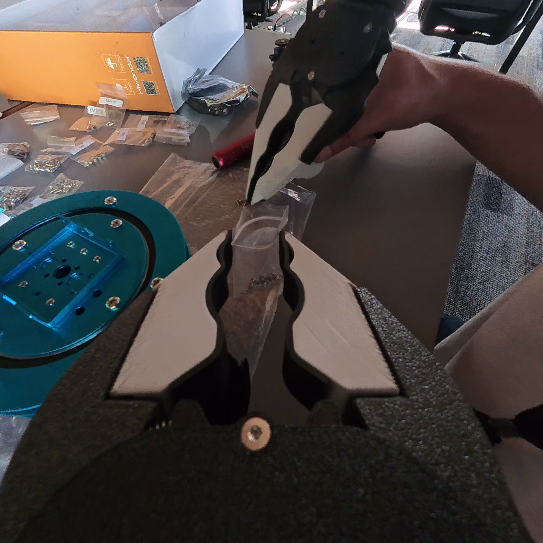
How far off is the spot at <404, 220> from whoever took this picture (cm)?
24.6 cm

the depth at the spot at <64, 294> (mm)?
121 mm

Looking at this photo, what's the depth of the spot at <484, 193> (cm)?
133.8 cm

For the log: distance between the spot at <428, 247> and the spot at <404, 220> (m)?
0.032 m

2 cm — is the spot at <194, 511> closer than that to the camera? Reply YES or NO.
NO

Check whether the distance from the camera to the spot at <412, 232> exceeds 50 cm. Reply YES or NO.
NO

